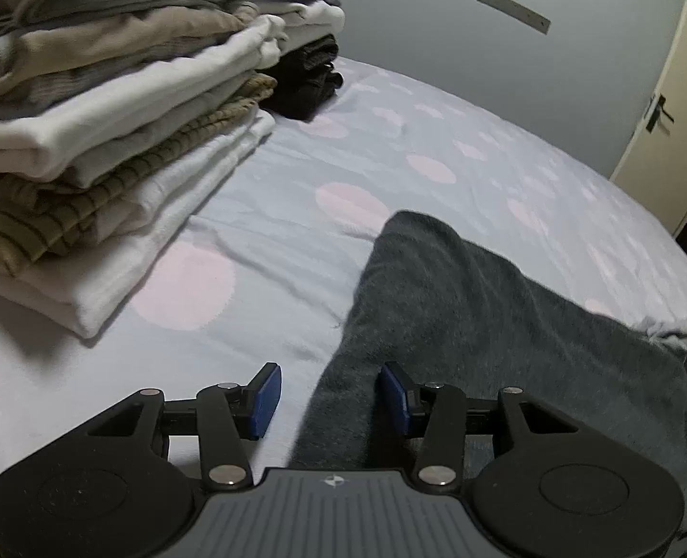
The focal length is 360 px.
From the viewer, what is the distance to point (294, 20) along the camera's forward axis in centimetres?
32.3

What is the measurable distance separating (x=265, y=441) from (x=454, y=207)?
0.324 m

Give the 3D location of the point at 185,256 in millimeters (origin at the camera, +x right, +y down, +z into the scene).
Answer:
(-106, -16, 221)

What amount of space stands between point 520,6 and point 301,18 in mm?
1902

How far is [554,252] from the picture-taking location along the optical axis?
1.285 ft

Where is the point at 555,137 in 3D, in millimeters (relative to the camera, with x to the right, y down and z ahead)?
(1270, -849, 1726)

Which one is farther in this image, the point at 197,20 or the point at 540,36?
the point at 540,36

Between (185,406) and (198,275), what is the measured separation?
137 mm

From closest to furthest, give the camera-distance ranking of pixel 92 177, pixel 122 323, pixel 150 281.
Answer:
pixel 92 177 → pixel 122 323 → pixel 150 281

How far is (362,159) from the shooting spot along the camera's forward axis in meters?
0.410

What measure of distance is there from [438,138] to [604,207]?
501 millimetres

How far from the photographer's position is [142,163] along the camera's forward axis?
0.179 meters

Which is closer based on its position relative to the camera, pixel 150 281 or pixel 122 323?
pixel 122 323

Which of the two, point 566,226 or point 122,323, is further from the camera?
point 566,226

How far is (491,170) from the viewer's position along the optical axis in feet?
1.741

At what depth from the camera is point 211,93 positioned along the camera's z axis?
23.0cm

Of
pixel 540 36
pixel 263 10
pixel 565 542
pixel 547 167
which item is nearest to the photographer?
pixel 565 542

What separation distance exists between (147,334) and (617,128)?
2.474 metres

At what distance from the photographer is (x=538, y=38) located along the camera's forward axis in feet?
4.684

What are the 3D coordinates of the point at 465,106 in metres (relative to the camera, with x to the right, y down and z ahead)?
(0.381, -0.538, 0.964)

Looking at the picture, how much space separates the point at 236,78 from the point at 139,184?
0.145 meters

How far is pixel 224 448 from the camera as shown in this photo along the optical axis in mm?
69

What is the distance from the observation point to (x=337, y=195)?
331 millimetres
